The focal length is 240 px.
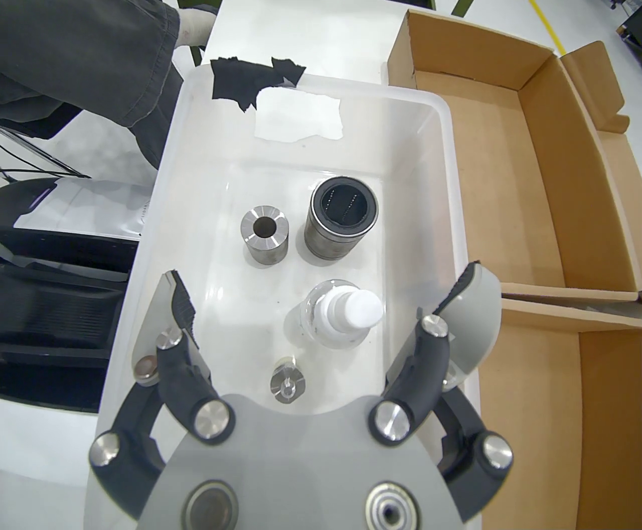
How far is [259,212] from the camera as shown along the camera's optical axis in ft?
0.638

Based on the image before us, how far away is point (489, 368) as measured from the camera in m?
0.223

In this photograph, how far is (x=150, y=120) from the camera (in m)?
0.444

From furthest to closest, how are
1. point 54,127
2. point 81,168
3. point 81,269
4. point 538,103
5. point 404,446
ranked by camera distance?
point 81,168 > point 81,269 > point 54,127 > point 538,103 > point 404,446

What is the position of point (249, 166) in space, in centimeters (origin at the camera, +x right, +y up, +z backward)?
(-6.9, 9.6, -26.0)

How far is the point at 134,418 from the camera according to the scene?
72 mm

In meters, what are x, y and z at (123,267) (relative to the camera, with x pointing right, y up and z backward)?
(-0.457, -0.031, -0.566)

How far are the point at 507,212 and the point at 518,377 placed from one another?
18.1 centimetres

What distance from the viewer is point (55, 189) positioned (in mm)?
471

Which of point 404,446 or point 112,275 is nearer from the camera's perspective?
point 404,446

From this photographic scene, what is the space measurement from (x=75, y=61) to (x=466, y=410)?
0.560 m

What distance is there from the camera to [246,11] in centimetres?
32.9

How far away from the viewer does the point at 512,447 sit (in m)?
0.205

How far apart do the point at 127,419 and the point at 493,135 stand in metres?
0.431

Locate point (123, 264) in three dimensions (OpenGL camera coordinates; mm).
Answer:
(-443, -23, -549)

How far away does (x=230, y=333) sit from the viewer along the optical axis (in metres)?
0.215

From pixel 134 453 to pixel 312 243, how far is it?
176 mm

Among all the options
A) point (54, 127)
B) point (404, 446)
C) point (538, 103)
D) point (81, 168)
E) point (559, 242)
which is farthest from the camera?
point (81, 168)

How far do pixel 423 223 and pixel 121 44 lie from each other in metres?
0.504

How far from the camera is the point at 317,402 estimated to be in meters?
0.207

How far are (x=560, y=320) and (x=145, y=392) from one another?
287 mm

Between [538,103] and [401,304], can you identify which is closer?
[401,304]

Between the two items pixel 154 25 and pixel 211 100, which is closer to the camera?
pixel 211 100
